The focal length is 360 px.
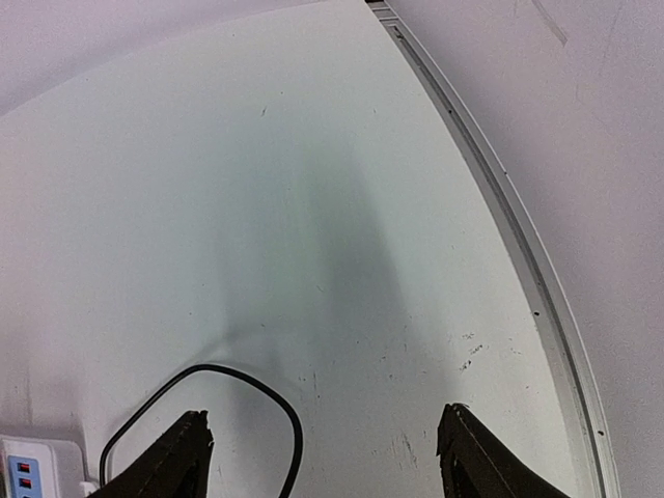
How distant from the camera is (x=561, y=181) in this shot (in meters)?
0.190

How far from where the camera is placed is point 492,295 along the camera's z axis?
196mm

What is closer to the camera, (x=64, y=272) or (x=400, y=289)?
(x=400, y=289)

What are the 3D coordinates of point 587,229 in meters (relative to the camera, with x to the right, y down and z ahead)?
(0.160, -0.012, 0.176)

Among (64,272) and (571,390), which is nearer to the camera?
(571,390)

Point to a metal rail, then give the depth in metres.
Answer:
(520,240), 0.214 metres

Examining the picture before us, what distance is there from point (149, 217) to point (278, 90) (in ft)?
0.505

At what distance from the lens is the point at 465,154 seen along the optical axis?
0.248 meters

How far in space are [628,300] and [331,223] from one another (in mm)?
189

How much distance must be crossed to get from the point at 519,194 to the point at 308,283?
6.47 inches

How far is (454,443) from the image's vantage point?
81 mm

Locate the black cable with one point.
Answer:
(280, 400)

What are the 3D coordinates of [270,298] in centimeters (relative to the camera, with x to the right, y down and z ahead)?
(-3.2, 2.8, 20.6)

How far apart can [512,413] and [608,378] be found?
2.96 inches

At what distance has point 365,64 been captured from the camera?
30.1 centimetres

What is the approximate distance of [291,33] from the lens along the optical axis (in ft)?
1.109

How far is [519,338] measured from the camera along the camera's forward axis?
18.3 centimetres

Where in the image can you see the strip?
(30,462)

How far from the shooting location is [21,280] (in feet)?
0.739
